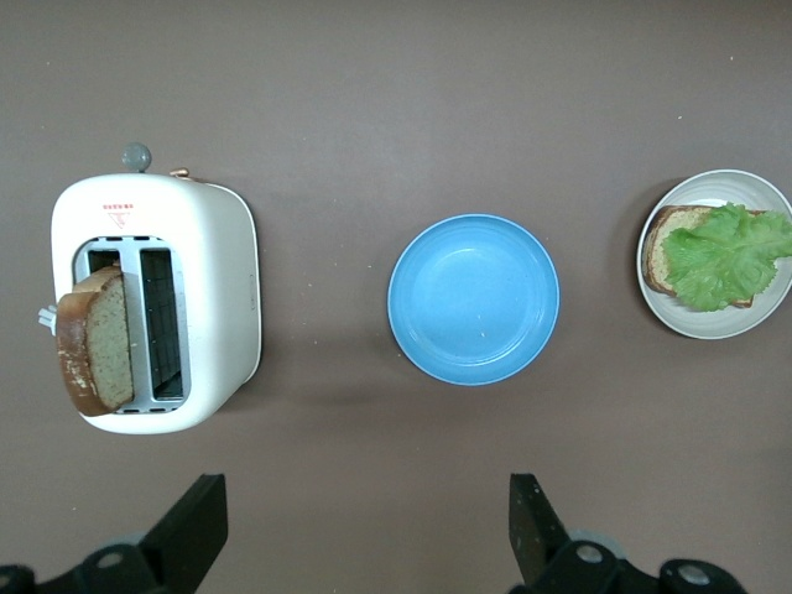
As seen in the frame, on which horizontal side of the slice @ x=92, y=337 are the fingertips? Right
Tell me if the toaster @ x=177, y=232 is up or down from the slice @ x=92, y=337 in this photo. Up
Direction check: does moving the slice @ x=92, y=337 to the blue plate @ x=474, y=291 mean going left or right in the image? Right
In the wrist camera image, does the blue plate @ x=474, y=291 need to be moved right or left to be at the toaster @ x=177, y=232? Left
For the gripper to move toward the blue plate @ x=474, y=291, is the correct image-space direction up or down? Up
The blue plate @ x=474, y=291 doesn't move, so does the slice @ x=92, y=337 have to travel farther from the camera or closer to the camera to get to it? Farther
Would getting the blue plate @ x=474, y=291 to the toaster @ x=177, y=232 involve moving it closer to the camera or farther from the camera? Closer
